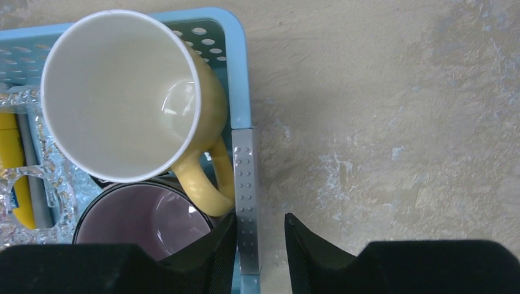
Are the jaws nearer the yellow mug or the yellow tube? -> yellow mug
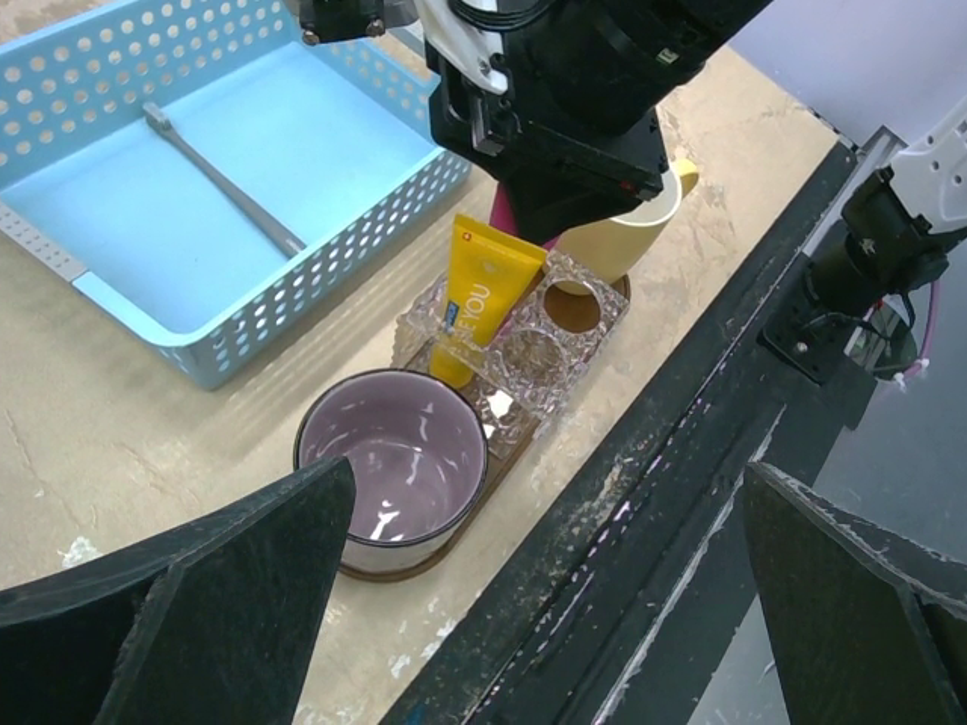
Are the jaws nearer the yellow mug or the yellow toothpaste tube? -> yellow toothpaste tube
